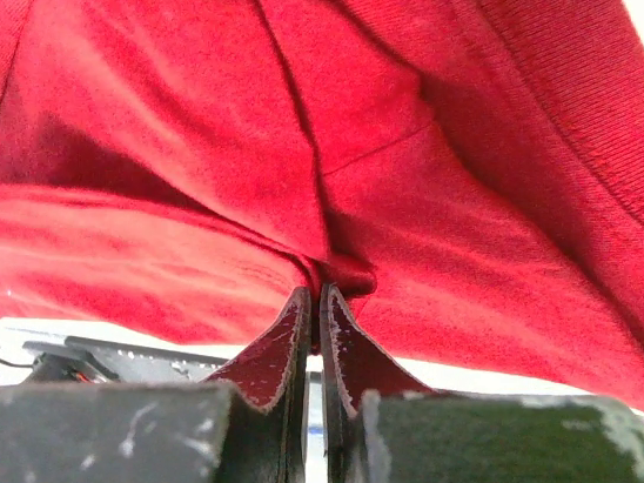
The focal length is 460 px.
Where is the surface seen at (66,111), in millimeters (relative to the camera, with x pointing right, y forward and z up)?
(-87, 156, 44)

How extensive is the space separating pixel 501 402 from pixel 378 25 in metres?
0.081

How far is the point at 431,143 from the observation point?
0.333 ft

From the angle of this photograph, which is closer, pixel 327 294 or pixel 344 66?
pixel 344 66

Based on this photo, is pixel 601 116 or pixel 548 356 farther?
pixel 548 356

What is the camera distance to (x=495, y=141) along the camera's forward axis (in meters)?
0.100

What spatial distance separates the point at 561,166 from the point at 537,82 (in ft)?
0.065

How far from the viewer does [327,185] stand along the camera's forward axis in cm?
12.4

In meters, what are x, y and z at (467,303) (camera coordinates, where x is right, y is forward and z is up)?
(0.043, 0.137, -0.019)

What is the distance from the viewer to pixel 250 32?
0.342 feet

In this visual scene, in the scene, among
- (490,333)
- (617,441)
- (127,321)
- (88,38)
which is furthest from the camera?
(127,321)

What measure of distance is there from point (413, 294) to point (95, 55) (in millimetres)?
117

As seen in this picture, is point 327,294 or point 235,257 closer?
point 327,294

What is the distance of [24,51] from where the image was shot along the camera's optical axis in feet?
0.483

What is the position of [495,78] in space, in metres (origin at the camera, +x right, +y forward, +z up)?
(0.035, 0.090, 0.033)

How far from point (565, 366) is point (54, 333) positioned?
50.3 cm

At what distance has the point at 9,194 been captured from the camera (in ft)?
0.655

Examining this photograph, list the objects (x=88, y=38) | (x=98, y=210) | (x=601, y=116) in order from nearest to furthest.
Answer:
(x=601, y=116) < (x=88, y=38) < (x=98, y=210)

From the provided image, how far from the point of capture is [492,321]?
0.462ft

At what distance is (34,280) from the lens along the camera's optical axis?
0.317 meters

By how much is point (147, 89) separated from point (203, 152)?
22 mm

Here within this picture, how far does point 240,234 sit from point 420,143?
6.9cm

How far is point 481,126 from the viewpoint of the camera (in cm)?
9.9
